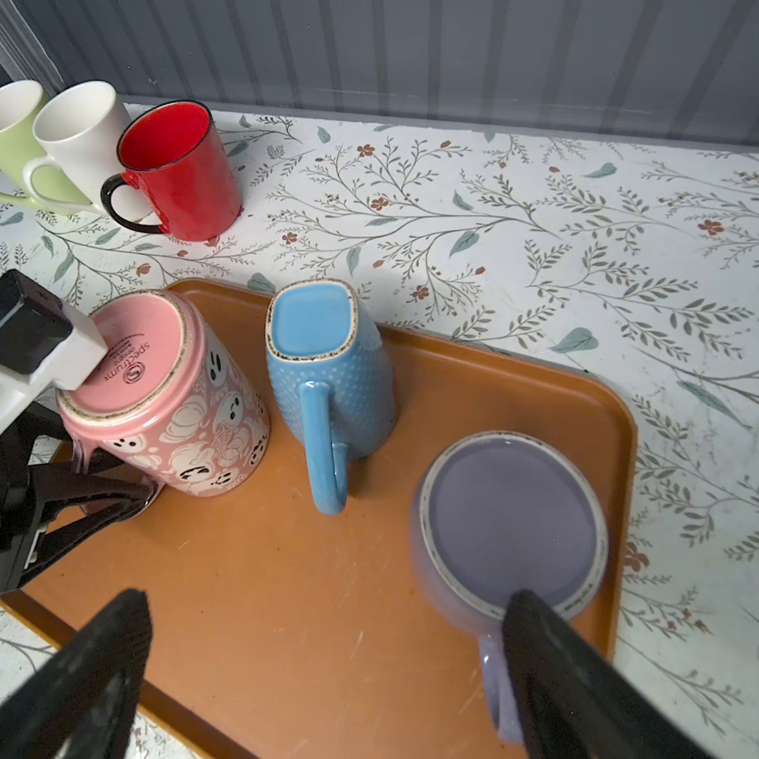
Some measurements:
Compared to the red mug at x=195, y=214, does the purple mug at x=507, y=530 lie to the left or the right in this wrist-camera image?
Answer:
Right
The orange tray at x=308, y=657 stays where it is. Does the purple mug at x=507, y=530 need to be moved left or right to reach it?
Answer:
Left
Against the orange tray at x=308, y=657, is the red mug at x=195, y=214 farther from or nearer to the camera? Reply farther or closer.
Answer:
Farther
